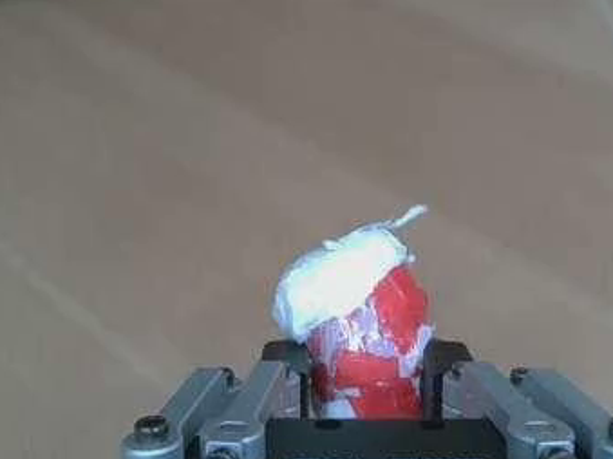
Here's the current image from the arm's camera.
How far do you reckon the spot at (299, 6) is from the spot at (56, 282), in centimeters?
23.8 centimeters
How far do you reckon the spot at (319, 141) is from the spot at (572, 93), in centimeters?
14.7 centimeters
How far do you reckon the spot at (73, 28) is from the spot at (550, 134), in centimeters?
31.2 centimeters
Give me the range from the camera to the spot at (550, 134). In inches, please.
14.8 inches
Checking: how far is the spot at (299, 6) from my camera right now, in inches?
18.1 inches
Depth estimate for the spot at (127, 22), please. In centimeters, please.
46.5 centimeters
